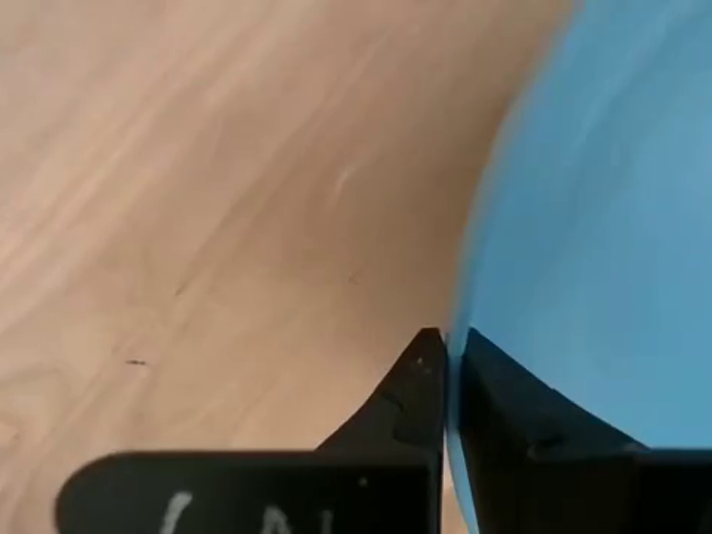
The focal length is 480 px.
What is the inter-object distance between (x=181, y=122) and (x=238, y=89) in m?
0.018

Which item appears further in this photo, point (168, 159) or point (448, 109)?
point (448, 109)

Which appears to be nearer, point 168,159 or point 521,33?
point 168,159

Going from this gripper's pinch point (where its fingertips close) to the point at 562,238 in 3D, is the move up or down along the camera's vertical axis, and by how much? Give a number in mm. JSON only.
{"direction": "up", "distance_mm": 27}

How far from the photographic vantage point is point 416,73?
0.155 metres

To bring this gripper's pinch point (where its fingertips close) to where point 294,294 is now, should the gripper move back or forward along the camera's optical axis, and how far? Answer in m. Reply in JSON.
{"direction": "forward", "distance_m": 0.051}

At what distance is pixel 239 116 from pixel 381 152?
0.045 m

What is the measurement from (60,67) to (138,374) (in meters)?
0.087

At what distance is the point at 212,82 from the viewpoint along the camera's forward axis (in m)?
0.139

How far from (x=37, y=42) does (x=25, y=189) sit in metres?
0.037

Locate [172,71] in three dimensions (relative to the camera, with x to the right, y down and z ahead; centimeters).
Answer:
(-5.0, -5.3, 13.6)

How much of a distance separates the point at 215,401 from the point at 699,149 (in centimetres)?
15.8

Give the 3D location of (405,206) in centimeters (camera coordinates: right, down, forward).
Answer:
(1.7, -2.0, 16.3)

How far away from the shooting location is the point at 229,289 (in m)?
0.153

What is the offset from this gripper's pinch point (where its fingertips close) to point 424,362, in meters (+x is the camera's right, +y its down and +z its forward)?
(-0.008, -0.003, -0.024)

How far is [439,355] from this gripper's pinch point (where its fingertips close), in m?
0.021

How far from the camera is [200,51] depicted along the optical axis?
0.449 ft

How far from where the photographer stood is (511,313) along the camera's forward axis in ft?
0.374

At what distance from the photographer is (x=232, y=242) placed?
15.0cm

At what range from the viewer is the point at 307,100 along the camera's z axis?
0.148 meters

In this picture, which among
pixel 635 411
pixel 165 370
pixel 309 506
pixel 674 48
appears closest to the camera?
pixel 309 506

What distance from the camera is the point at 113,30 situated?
0.130m

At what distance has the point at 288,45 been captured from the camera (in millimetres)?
143

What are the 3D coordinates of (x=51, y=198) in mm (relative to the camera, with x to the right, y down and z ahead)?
(-81, -18, 135)

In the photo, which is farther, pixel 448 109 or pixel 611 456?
pixel 448 109

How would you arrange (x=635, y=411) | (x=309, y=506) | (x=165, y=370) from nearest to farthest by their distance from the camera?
(x=309, y=506) → (x=635, y=411) → (x=165, y=370)

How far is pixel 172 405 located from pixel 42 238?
6.1 cm
